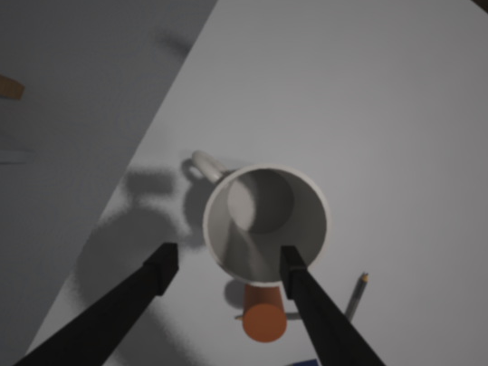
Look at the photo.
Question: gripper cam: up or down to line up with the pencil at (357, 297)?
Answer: down

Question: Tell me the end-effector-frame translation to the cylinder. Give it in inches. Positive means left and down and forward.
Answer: -1.1, 3.3, 2.0

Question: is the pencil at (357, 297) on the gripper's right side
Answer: Yes.

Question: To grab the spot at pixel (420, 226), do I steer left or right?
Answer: right

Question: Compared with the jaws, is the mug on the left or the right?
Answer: right

